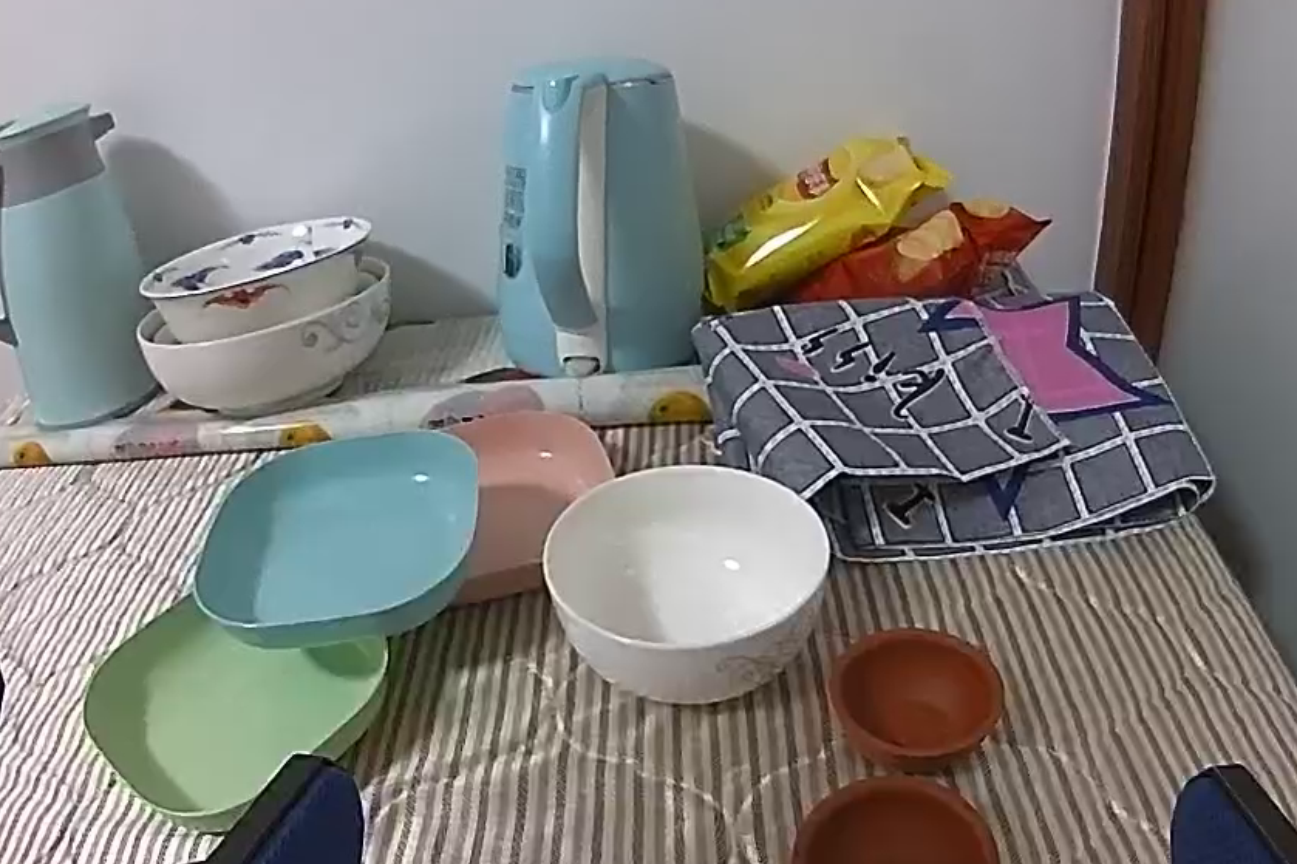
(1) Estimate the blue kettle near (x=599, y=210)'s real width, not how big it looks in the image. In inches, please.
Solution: Maybe 4.9 inches.
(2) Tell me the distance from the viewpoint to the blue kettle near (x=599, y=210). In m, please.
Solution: About 0.553 metres.
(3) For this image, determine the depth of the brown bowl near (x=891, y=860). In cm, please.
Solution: That's 32.2 centimetres.
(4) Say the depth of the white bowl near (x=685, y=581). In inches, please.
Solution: Estimated at 17.4 inches.
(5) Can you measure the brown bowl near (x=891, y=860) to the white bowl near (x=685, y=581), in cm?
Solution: About 17.2 centimetres.
